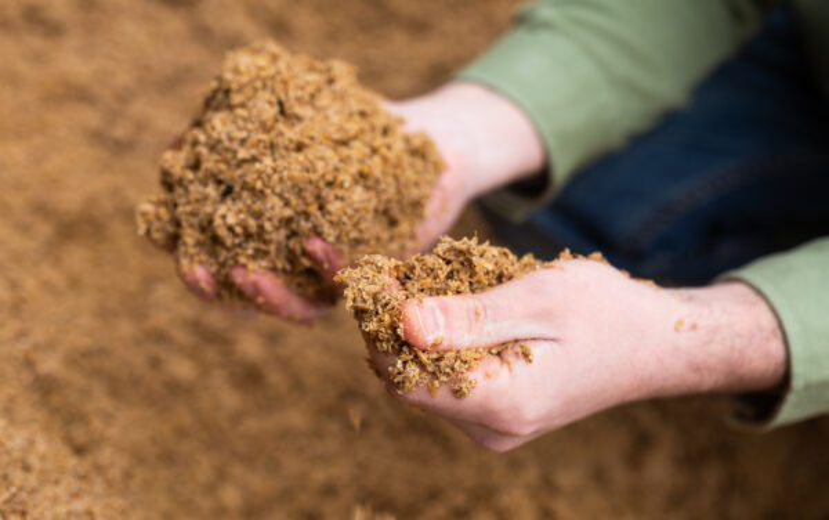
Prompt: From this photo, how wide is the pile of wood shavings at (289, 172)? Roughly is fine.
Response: I'd say 14 cm.

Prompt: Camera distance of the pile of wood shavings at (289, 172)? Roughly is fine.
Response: 47 cm.

